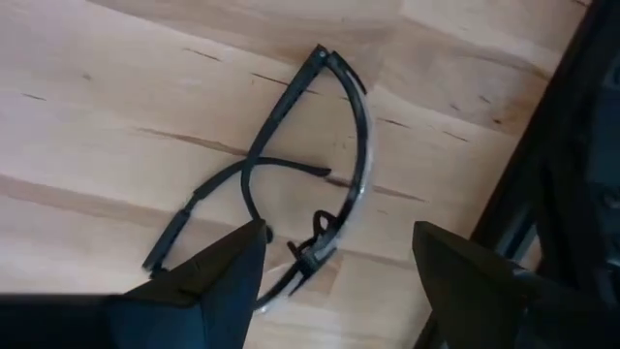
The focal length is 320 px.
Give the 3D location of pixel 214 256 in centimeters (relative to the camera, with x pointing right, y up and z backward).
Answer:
(-2.3, -1.9, -7.3)

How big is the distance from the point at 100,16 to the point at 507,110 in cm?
19.8

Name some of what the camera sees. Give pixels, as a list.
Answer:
- looped black cable (362, 145)

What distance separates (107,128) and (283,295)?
130 millimetres

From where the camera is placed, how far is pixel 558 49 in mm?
154

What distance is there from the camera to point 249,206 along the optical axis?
165 millimetres

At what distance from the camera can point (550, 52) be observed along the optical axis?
0.504ft

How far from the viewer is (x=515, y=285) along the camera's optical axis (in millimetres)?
62

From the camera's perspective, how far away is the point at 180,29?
0.444ft

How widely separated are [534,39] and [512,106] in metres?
0.032

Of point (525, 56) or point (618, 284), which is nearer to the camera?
point (618, 284)

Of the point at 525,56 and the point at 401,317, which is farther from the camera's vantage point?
the point at 401,317

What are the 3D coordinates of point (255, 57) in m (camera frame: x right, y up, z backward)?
(-0.026, 0.054, -0.142)

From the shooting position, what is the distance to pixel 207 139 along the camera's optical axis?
0.502 feet

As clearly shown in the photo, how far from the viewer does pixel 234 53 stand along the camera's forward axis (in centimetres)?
14.1

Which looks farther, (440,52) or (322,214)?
(322,214)

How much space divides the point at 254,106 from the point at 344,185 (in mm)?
62

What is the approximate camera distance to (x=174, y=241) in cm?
17.1
